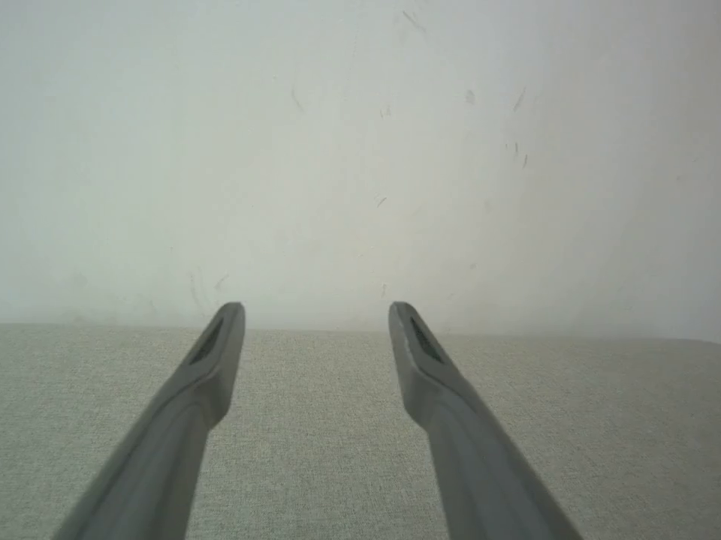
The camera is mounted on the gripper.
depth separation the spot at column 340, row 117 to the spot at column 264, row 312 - 9.7 cm
